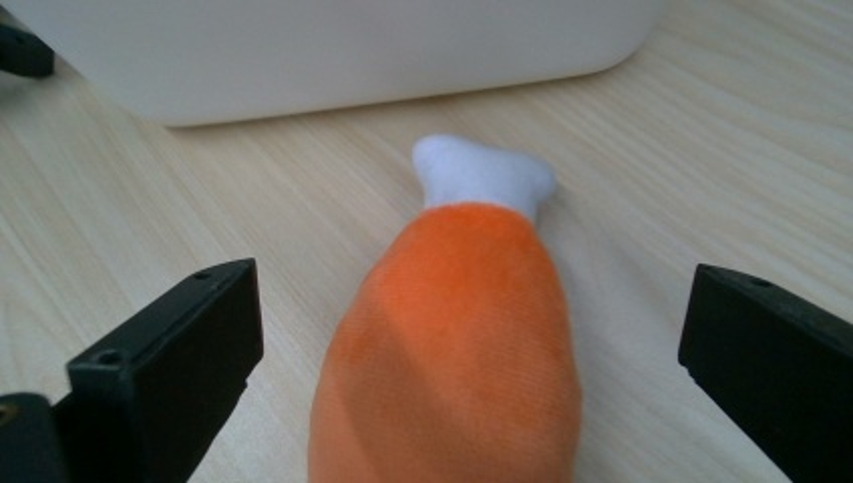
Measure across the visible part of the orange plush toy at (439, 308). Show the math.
Actual size ≈ 6.3 cm
Edges: (351, 308), (566, 308)
Size in pixels = 566 - 351 = 215 px
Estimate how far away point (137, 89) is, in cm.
16.9
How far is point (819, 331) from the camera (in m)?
0.063
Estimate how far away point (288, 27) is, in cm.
15.0
